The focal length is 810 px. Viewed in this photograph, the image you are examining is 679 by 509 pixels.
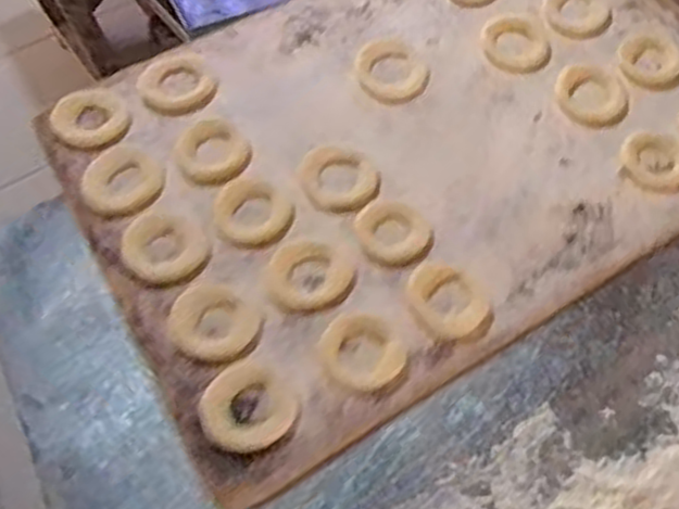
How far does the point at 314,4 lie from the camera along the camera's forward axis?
826mm

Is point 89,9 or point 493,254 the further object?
point 89,9

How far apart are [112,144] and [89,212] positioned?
0.074 metres

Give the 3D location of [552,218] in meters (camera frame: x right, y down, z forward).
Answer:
(0.181, -0.030, 0.674)

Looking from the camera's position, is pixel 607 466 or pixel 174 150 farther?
pixel 174 150

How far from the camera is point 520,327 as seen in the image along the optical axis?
2.091 feet

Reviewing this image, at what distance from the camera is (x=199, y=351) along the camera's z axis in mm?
652

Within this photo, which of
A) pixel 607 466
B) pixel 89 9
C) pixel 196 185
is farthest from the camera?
pixel 89 9

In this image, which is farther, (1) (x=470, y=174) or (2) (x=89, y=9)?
(2) (x=89, y=9)

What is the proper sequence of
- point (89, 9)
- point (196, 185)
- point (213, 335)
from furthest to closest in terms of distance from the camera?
point (89, 9)
point (196, 185)
point (213, 335)

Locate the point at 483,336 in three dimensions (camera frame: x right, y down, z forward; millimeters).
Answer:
(114, 65, 636)

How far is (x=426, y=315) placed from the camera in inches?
25.42

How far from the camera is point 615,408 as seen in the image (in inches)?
23.50

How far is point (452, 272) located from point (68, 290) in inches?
12.25

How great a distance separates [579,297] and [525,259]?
0.054m

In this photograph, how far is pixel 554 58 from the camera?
75.7 centimetres

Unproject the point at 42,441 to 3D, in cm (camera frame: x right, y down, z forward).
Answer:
(-21.2, 13.4, 63.6)

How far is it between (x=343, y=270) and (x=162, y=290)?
0.146 m

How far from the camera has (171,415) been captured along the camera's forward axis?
0.635 metres

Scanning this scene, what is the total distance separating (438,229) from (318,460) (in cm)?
20.7

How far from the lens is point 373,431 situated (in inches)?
24.07

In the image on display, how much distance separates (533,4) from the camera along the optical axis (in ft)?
2.601

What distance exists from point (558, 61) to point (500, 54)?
5.8cm
